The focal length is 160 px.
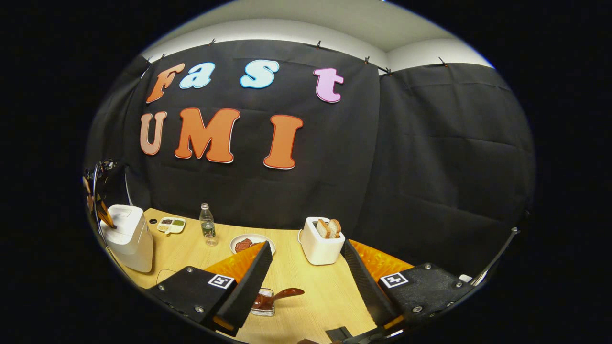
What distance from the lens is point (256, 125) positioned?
69.7 cm

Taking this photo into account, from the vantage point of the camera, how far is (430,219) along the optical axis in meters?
0.55

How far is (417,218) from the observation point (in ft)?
1.99

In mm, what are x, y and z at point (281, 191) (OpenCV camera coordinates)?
(-134, 94, 814)

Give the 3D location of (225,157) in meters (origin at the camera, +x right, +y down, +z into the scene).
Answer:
(-0.412, -0.103, 0.699)

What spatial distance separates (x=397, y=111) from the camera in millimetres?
752

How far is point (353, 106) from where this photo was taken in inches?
31.07

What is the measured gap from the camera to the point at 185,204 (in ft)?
2.30

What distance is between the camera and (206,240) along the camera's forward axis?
1.682 ft

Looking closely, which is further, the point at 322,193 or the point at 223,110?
the point at 322,193

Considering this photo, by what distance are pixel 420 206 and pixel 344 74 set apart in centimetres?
95.0

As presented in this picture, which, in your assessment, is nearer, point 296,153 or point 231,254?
point 231,254

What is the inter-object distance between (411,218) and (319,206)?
53.0 centimetres

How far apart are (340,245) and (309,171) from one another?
459 millimetres

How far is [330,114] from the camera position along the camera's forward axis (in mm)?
767

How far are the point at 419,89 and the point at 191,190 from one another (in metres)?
1.51

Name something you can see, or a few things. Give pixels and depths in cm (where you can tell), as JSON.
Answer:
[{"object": "plate", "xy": [252, 244]}, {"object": "toaster", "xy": [321, 241], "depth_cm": 49.0}, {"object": "rice cooker", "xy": [129, 236]}, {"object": "chopstick holder", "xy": [268, 313]}, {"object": "bottle", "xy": [207, 230], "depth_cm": 50.9}, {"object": "small divided dish", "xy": [171, 224]}]
